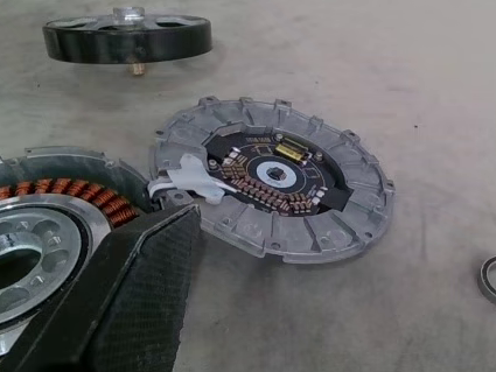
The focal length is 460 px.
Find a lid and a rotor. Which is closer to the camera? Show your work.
Lid: at (274, 191), depth ≈ 15.3 cm
Rotor: at (128, 36), depth ≈ 19.7 cm
Depths: 15.3 < 19.7
Answer: lid
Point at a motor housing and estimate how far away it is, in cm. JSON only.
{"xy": [19, 255], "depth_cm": 13.4}
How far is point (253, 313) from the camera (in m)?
0.136
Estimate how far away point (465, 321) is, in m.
0.139
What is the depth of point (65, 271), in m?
0.124
